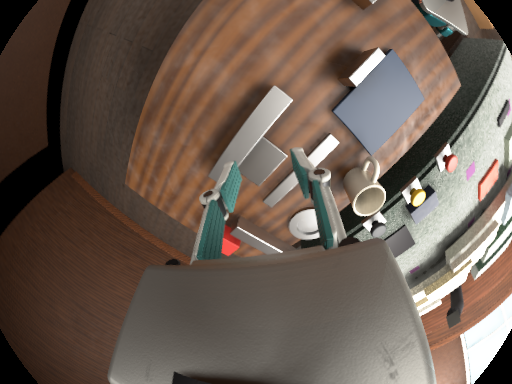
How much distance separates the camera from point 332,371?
0.81 inches

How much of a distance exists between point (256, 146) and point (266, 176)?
0.07 m

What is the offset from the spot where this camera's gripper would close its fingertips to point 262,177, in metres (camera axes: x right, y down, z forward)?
(0.004, -0.009, 0.176)

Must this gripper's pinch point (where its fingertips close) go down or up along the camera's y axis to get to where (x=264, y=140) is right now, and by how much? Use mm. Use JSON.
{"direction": "up", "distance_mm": 72}

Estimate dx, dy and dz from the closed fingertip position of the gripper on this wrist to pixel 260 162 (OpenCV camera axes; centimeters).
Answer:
(0.0, -3.6, 15.7)

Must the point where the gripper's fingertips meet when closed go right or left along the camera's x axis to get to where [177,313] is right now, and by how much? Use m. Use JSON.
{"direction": "left", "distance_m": 0.033}

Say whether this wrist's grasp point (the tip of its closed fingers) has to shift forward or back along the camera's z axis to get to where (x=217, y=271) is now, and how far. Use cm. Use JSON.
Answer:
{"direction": "back", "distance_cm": 11.8}

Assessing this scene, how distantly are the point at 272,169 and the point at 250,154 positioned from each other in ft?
0.17

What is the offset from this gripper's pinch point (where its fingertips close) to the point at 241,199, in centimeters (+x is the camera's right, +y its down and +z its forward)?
(-4.2, 3.7, 22.4)

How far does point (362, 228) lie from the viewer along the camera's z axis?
609 mm

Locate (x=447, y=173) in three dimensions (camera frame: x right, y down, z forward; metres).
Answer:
(0.778, -0.075, 0.397)

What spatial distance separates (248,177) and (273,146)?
0.08 meters

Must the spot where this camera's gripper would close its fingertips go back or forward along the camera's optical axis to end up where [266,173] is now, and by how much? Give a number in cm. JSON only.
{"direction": "forward", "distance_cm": 16.9}

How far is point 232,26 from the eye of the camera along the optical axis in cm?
19.5

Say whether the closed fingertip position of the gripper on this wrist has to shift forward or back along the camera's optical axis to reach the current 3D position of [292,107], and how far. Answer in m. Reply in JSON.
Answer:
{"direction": "forward", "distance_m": 0.099}

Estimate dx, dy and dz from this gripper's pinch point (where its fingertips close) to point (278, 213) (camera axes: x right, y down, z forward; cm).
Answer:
(4.4, 7.0, 23.4)

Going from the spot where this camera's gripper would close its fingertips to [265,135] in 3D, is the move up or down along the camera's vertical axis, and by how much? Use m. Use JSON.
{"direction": "up", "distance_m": 0.083}

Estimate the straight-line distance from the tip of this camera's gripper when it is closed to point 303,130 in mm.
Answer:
168

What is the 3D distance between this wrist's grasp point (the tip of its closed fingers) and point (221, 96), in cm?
19.2

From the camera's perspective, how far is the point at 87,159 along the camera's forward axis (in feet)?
4.32
